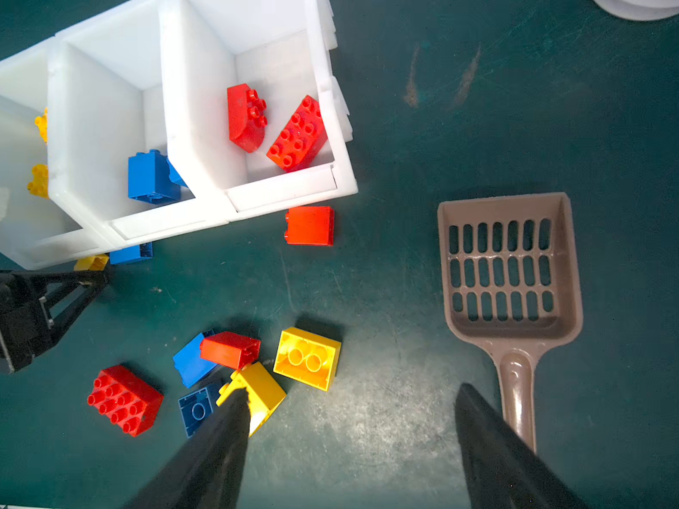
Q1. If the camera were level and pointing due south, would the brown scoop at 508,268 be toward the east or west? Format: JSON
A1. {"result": "west"}

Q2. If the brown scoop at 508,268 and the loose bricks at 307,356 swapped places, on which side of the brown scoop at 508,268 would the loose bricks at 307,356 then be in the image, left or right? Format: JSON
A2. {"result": "right"}

